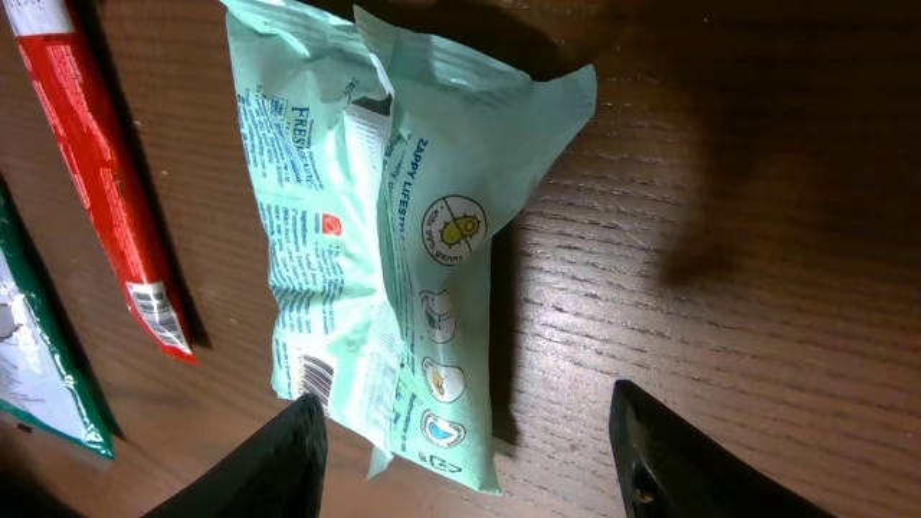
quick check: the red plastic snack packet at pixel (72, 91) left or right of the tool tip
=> left
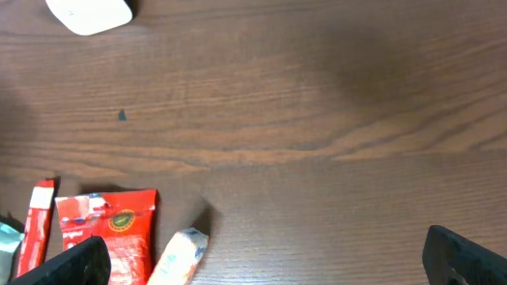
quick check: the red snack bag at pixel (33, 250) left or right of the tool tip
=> left
